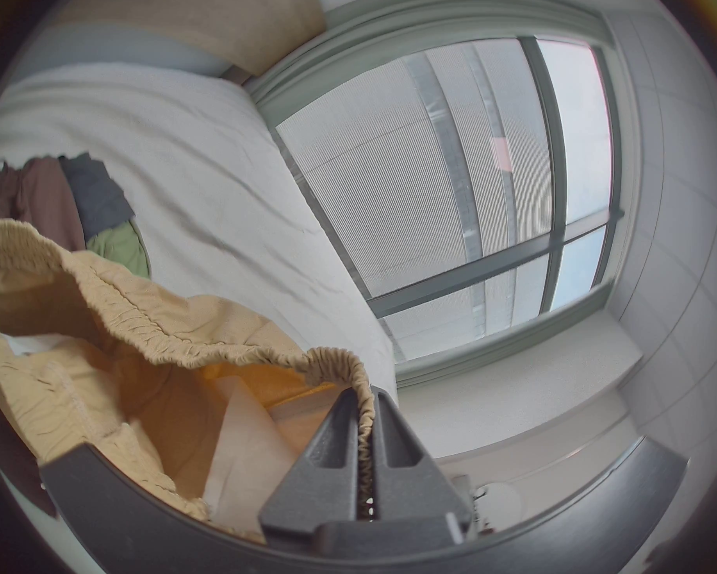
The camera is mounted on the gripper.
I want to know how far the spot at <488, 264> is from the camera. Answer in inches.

52.5 inches

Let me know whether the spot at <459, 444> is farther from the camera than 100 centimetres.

Yes

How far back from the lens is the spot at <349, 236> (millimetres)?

1254 millimetres

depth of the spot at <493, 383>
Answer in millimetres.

1687 millimetres

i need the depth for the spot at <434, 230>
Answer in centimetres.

124.8 centimetres

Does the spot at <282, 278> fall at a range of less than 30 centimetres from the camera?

No

